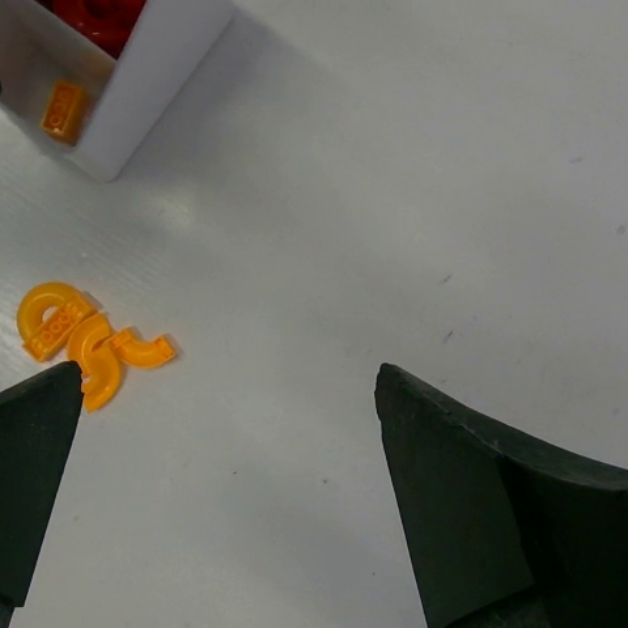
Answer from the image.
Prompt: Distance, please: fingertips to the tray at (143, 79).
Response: That's about 7.3 in.

